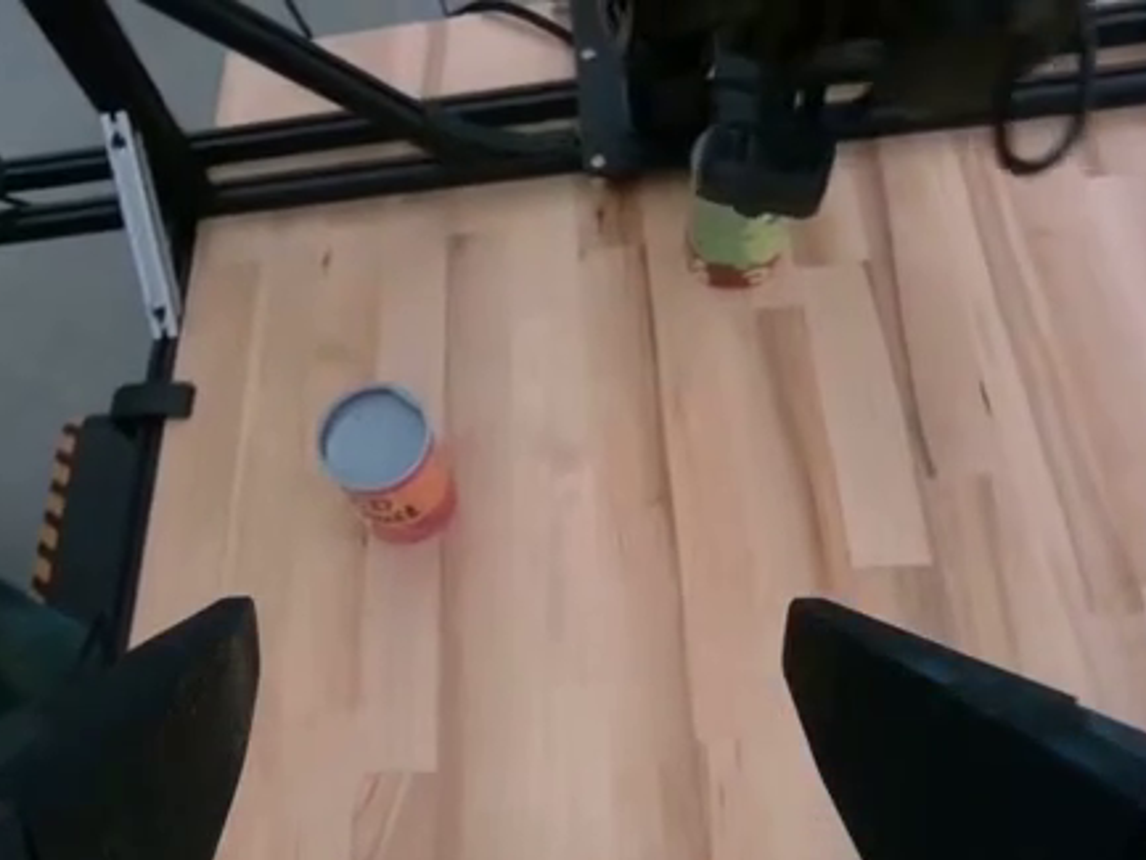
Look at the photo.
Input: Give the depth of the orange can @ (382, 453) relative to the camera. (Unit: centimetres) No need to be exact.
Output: 46
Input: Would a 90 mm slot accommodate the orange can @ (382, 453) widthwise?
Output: yes
